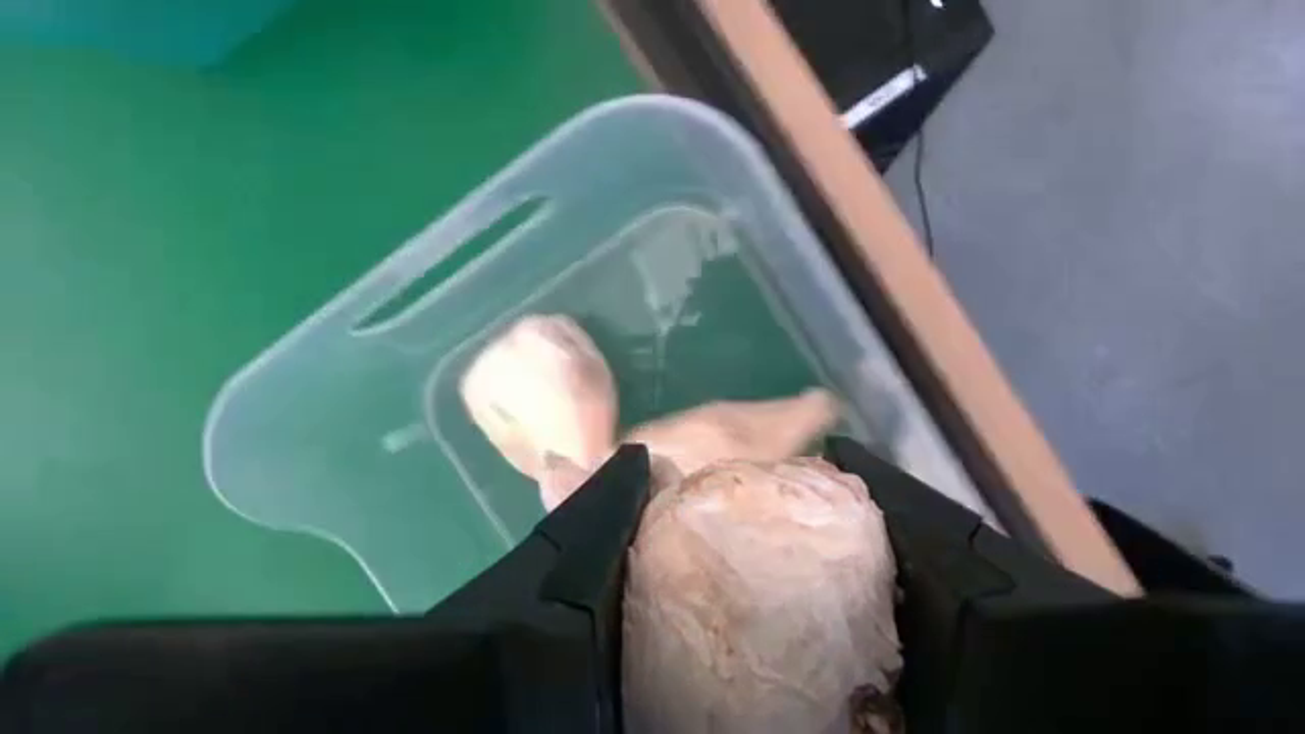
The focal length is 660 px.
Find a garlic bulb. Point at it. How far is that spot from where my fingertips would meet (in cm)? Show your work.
Where the fingertips would meet: pixel (716, 477), depth ≈ 10.9 cm
Garlic bulb: pixel (537, 380), depth ≈ 17.9 cm
Forward = object depth - fingertip depth = 17.9 - 10.9 = 7.0 cm
Right of the fingertips ≈ -4.2 cm
Down from the fingertips ≈ -1.4 cm
Total distance = sqrt(forward^2 + right^2 + down^2) = sqrt(7.0^2 + (-4.2)^2 + (-1.4)^2) = 8.3 cm
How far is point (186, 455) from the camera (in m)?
0.248
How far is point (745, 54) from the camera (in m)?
0.197
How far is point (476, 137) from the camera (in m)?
0.221
